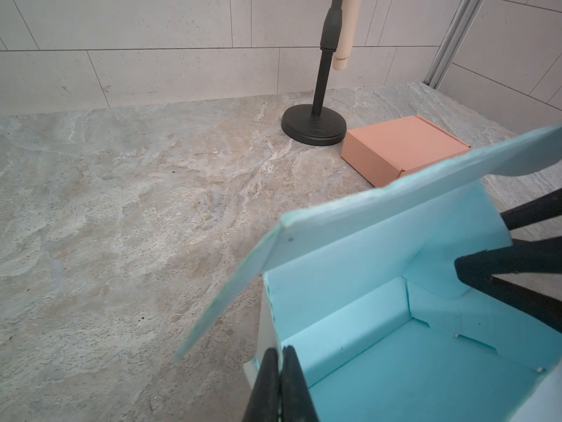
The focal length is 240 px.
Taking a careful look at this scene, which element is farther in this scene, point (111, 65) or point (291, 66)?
point (291, 66)

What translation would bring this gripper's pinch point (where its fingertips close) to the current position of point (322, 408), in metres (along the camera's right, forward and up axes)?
(0.030, 0.063, -0.070)

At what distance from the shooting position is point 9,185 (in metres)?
0.28

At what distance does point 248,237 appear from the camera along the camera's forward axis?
256 millimetres

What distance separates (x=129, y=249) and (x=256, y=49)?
0.43 m

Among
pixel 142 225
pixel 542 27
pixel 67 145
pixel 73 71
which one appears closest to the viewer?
pixel 142 225

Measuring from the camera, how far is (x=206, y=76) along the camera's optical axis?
478 millimetres

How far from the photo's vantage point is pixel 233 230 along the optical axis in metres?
0.26

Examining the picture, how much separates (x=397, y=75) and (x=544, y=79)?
0.29m

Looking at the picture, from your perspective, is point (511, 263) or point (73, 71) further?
point (73, 71)

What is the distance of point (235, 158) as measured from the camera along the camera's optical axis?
0.35 meters

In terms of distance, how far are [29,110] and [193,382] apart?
1.672 ft

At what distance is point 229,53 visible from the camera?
0.47m

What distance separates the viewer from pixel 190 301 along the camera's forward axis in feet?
0.67

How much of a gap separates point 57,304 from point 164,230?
101mm

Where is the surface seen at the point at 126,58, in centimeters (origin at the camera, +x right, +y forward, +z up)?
(-26.4, 41.6, 24.2)

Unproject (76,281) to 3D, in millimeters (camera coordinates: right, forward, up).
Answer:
(-183, 207, -58)

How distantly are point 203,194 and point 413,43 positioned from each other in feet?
2.12

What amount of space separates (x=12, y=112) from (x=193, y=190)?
1.213 ft

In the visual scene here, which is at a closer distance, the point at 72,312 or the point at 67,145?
the point at 72,312

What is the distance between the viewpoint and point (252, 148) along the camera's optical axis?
1.224ft

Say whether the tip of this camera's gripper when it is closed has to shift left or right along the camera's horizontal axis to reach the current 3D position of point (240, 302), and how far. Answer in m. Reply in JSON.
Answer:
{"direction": "left", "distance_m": 0.035}

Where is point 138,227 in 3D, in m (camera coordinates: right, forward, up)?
(-0.153, 0.252, -0.017)

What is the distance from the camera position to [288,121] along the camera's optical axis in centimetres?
41.0

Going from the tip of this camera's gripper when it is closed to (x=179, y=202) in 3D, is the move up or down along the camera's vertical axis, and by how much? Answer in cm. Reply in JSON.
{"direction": "up", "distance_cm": 6.5}

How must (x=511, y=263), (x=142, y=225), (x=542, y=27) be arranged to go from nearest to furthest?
1. (x=511, y=263)
2. (x=142, y=225)
3. (x=542, y=27)

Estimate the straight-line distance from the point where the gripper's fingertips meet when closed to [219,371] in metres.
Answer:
0.11
